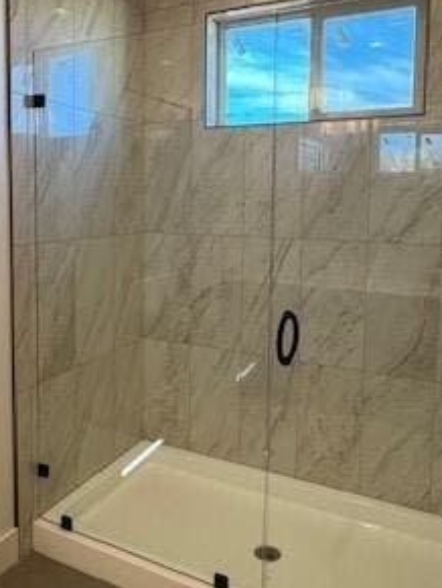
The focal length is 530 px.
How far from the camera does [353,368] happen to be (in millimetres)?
2545

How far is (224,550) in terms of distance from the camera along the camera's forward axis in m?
2.27

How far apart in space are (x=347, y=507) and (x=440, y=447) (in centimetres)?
51

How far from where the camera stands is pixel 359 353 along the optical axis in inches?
99.4

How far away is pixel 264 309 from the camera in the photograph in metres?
2.68

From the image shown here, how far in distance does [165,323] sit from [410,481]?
1.37 meters

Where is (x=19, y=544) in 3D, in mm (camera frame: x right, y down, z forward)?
(-819, 984, 2202)

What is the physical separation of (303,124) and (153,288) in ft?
3.84

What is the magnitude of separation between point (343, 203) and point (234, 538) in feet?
4.97

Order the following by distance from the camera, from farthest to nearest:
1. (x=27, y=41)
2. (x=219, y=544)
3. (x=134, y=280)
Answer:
(x=134, y=280), (x=219, y=544), (x=27, y=41)

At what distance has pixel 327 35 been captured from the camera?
245 centimetres

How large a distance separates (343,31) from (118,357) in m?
1.95

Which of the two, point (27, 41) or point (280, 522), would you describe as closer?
point (27, 41)

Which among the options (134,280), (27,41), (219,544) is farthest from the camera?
(134,280)

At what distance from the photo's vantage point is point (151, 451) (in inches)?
116

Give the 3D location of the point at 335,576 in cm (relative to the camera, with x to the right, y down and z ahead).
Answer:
(42, 105, 221)

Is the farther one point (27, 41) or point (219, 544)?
point (219, 544)

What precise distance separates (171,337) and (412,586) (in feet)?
4.90

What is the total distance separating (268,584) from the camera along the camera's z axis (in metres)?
2.05

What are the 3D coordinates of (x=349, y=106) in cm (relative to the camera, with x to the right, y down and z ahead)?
(58, -87, 241)

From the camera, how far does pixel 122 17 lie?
2.55m

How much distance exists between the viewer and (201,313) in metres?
2.84

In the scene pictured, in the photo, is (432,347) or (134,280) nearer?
(432,347)
